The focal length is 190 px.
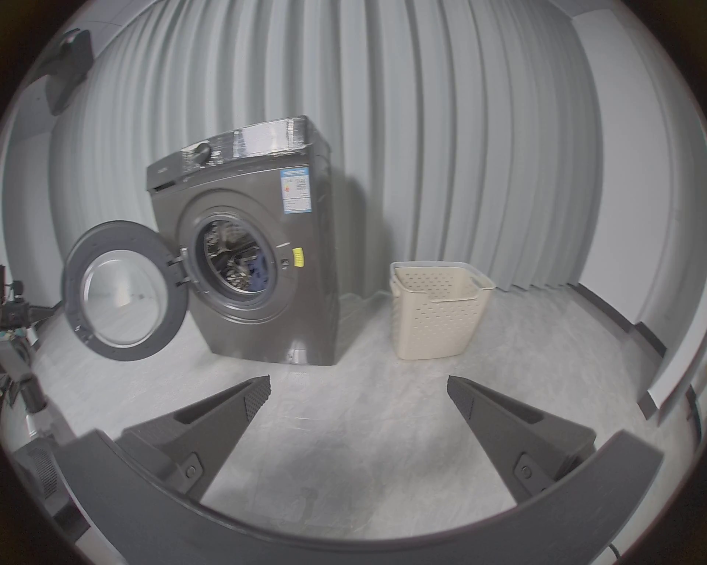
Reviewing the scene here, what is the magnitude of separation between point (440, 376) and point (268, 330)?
684mm

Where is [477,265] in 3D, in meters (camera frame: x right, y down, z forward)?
(0.810, -0.110, 1.123)

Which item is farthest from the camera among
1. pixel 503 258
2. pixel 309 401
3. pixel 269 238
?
pixel 503 258

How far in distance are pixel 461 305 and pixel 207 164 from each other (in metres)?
0.902

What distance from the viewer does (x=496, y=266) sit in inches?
43.89

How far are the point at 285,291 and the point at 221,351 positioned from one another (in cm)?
50.8

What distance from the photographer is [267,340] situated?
673 millimetres

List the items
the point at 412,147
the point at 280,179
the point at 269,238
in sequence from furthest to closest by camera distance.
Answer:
the point at 412,147
the point at 269,238
the point at 280,179

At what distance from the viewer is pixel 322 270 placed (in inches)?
21.87

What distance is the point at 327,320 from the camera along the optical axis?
0.622m

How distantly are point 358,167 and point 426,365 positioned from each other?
0.959 meters

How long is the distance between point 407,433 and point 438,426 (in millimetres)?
105

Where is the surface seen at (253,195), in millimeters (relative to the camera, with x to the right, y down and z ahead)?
(-258, -223, 433)

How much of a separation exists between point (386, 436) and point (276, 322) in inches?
20.43

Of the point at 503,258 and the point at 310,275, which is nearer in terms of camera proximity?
the point at 310,275

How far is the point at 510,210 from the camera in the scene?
36.26 inches

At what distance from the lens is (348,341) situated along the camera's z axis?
2.879 ft

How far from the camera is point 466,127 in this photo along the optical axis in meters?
0.736

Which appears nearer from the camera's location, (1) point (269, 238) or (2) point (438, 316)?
(1) point (269, 238)

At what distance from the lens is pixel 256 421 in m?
0.518

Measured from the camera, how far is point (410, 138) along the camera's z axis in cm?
78.3

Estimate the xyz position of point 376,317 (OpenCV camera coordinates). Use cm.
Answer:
(12.3, 19.4, 102.8)
